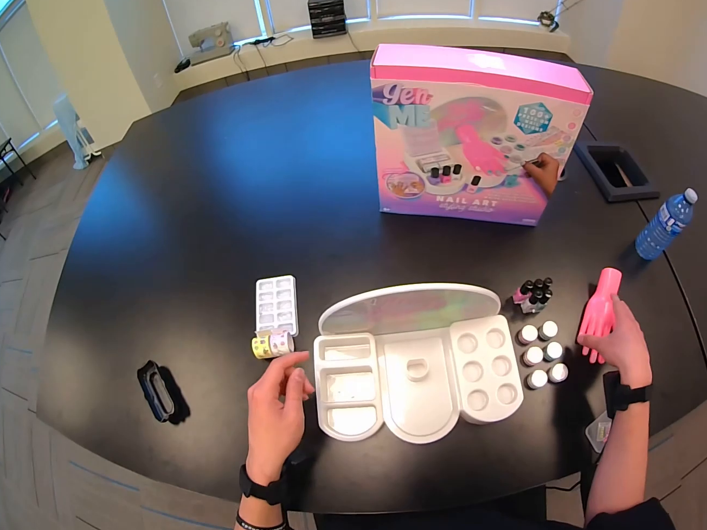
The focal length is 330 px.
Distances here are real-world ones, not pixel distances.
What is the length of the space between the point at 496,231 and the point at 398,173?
9.23 inches

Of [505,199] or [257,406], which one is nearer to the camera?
[257,406]

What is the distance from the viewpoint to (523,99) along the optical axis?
0.36 m

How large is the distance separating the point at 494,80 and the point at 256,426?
512 mm

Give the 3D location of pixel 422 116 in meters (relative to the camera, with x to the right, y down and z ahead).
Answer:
(0.093, -0.208, 0.425)

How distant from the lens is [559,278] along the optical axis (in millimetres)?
531

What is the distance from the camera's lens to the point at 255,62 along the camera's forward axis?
2.10m

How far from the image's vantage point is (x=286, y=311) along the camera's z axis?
0.55m

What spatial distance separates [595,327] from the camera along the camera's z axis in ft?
1.47

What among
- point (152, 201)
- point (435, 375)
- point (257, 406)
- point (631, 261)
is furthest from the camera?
point (152, 201)

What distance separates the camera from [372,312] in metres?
0.50

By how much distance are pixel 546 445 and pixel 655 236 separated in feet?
1.51

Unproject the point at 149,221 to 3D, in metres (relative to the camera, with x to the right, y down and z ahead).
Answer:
(-1.562, -0.296, 2.183)

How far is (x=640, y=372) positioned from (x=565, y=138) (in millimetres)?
352

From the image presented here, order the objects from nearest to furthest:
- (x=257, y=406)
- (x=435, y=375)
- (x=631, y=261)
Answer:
1. (x=257, y=406)
2. (x=435, y=375)
3. (x=631, y=261)

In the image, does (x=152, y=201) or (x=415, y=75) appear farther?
(x=152, y=201)

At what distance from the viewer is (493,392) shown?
0.41m

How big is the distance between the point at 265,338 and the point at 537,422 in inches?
17.05

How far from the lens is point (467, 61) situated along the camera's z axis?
0.36 meters

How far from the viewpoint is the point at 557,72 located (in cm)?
33.6

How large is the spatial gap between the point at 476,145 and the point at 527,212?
0.611 ft

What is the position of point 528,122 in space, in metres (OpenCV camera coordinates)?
(0.243, -0.199, 0.389)

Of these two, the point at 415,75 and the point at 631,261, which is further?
the point at 631,261
